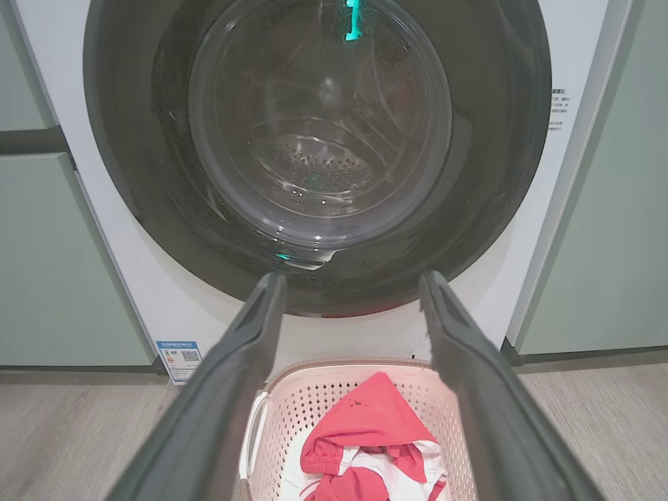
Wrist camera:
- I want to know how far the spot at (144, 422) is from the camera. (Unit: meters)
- approximately 0.666 meters
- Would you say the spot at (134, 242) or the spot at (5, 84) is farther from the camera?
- the spot at (134, 242)
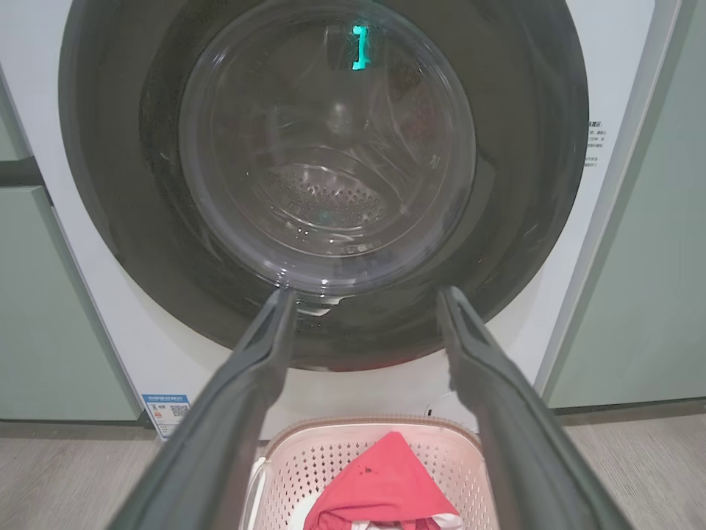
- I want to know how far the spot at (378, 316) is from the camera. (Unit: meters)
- approximately 0.441 meters
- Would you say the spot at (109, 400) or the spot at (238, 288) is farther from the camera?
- the spot at (109, 400)
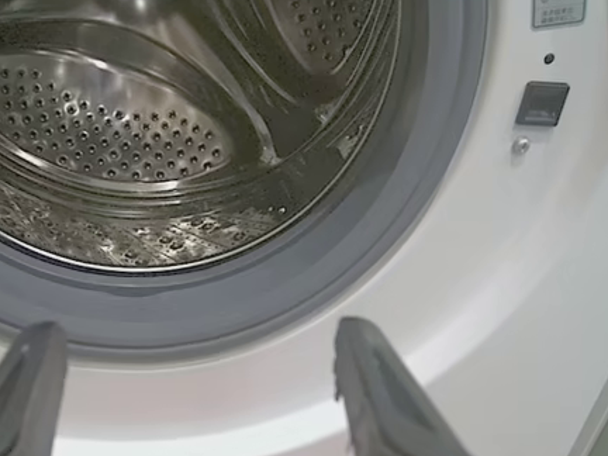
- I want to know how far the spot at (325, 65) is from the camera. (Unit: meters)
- approximately 0.697 meters
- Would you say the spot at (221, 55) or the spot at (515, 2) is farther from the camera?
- the spot at (221, 55)
